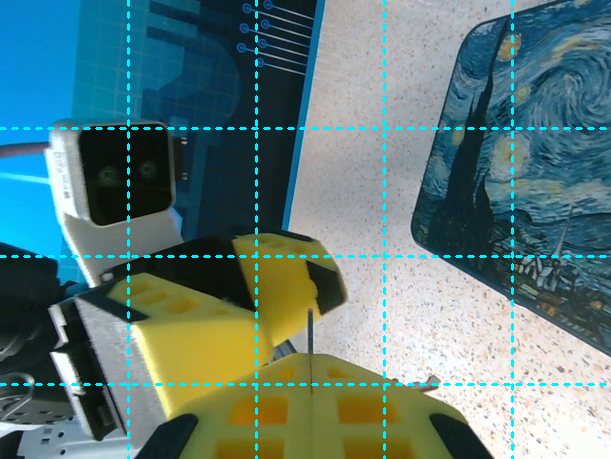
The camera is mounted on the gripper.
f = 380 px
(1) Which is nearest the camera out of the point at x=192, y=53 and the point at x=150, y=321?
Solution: point at x=150, y=321
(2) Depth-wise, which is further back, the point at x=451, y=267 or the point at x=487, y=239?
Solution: point at x=451, y=267
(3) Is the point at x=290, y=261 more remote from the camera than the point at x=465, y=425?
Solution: yes
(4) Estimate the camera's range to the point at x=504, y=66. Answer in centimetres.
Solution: 18.3
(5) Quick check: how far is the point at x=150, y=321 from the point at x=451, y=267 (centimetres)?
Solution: 25.8
